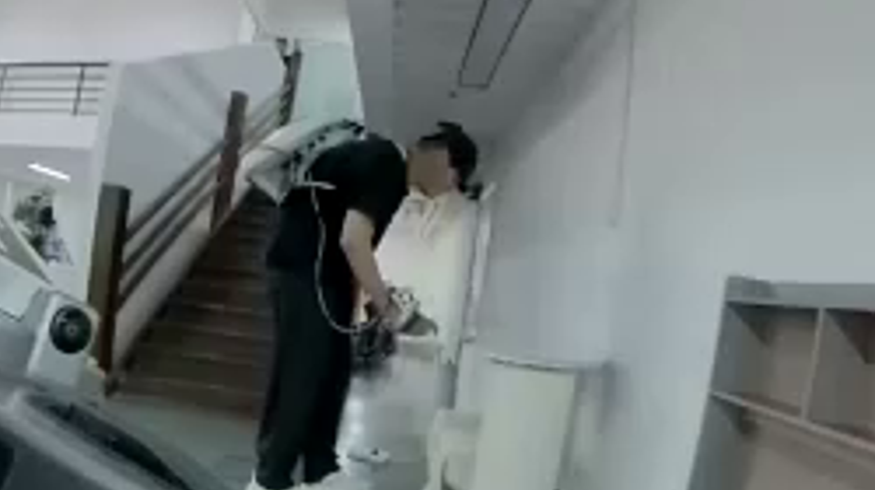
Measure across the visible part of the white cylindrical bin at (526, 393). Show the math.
Actual size ≈ 26.8 cm
Edges: (476, 461), (559, 472)
Size in pixels = √((559 − 476)² + (472 − 461)²) = 84 px
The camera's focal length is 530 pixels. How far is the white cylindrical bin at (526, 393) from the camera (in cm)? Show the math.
Depth = focal length × actual size / size in pixels = 530 × 26.8 / 84 = 169.1 cm
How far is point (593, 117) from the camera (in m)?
2.402
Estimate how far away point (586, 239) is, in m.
2.320
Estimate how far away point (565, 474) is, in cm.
214.1
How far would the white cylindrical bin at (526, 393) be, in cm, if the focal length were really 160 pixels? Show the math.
Depth = focal length × actual size / size in pixels = 160 × 26.8 / 84 = 51.0 cm
